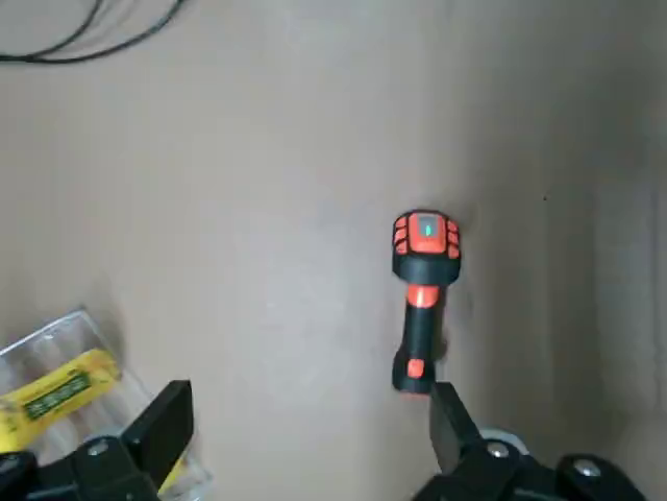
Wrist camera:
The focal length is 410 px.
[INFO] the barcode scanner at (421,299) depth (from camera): 413 millimetres
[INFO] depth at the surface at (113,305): 556 millimetres
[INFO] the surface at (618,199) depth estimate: 437 millimetres
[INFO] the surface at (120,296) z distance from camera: 552 millimetres
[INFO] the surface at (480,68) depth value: 439 millimetres
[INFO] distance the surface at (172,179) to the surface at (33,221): 220 millimetres
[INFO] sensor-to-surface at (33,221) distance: 557 millimetres
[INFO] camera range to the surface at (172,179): 516 millimetres
